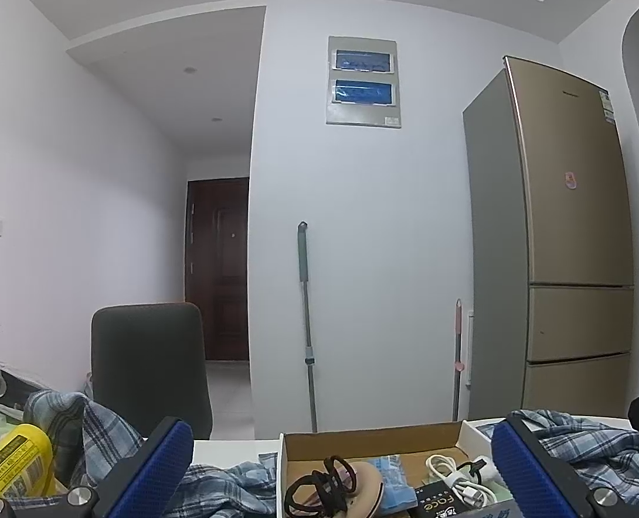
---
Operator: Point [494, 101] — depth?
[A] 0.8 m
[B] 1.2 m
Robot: B
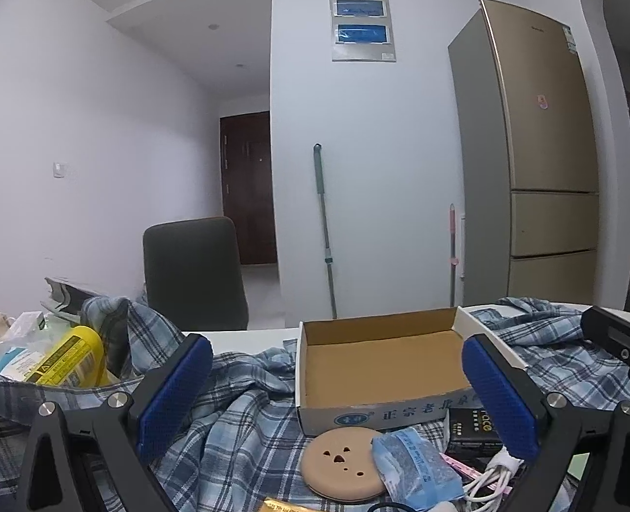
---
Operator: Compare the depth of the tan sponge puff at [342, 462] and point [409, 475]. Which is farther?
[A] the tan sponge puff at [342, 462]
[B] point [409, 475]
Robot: A
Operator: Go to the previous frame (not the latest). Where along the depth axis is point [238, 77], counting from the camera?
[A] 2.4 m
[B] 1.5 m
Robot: A
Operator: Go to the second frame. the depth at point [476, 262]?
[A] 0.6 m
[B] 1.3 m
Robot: B
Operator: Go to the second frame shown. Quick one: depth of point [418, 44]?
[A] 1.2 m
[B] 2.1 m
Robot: A
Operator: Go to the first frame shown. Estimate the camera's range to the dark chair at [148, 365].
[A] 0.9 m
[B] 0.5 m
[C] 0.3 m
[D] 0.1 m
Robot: A
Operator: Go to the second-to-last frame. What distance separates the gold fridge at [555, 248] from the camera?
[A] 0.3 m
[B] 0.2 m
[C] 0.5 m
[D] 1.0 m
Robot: D
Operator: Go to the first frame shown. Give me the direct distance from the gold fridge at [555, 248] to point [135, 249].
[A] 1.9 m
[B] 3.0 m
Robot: B
